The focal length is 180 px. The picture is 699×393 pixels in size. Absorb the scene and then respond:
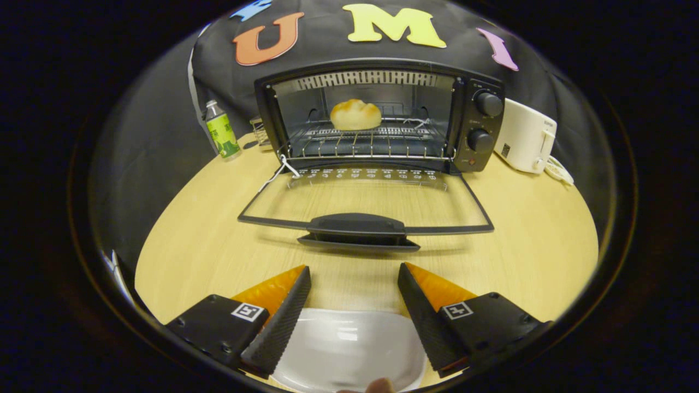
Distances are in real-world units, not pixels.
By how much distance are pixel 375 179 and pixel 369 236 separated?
13.6 centimetres

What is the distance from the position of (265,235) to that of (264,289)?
11.5 cm

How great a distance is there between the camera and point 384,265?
0.520 feet

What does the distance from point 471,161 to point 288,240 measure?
27.3 centimetres

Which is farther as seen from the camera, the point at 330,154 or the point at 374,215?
the point at 330,154

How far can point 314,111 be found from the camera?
0.337 meters

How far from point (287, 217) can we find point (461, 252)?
0.209 metres

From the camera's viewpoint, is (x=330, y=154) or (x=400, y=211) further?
(x=330, y=154)

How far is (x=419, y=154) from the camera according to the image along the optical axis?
0.791ft

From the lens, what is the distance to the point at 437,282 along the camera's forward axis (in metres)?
0.103

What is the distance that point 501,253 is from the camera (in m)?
0.141

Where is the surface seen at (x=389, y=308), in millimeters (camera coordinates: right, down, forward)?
(30, 102, 125)

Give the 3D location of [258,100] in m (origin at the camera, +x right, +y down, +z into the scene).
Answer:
(-0.131, -0.162, 0.177)

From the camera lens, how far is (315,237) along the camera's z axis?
154mm

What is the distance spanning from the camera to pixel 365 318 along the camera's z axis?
114 mm

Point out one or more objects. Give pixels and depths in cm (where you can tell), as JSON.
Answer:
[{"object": "wire rack", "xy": [372, 142]}, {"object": "golden bread roll", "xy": [355, 114], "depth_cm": 22.3}, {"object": "white plate", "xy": [350, 350]}, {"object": "green-labelled bottle", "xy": [221, 131], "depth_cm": 31.8}, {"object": "white appliance", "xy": [525, 142]}, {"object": "black toaster oven", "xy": [480, 126], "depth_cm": 16.8}]

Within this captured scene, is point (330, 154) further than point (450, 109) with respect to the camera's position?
Yes

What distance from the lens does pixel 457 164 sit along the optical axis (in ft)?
0.731
